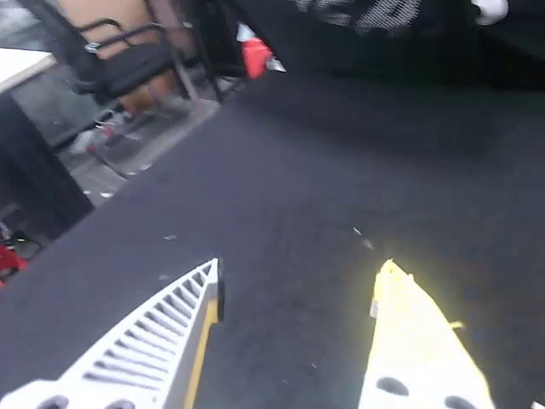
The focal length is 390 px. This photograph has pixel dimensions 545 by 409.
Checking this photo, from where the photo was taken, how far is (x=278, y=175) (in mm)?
458

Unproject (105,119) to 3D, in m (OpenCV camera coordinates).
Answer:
(-0.942, -0.475, 2.317)

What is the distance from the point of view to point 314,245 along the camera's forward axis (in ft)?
1.185

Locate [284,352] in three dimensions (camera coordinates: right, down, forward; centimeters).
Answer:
(1.6, 11.4, 29.0)

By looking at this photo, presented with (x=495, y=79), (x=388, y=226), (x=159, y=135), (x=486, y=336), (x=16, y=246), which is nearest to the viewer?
(x=486, y=336)

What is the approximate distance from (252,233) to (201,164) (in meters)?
0.168

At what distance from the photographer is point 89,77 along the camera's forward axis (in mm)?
1515

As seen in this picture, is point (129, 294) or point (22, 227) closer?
point (129, 294)

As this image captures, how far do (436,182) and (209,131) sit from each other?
1.105ft

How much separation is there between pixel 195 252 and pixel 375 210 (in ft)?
0.614

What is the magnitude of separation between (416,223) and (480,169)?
9.0cm

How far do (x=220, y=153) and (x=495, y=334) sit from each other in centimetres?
37.7

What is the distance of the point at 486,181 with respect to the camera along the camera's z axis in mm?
356

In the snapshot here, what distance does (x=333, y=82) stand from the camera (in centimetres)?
58.3

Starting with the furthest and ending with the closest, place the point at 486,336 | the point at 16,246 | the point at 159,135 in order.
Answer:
the point at 159,135 → the point at 16,246 → the point at 486,336

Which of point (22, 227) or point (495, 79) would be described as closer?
point (495, 79)

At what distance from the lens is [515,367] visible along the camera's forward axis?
0.780 ft

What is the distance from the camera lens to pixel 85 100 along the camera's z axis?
223.8 cm

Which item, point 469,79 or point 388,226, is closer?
point 388,226

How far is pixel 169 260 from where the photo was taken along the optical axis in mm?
407

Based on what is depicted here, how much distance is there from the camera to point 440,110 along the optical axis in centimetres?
45.7

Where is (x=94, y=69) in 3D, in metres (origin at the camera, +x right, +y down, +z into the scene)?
(-0.659, -0.507, 1.517)

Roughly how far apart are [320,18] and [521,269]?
38.3cm
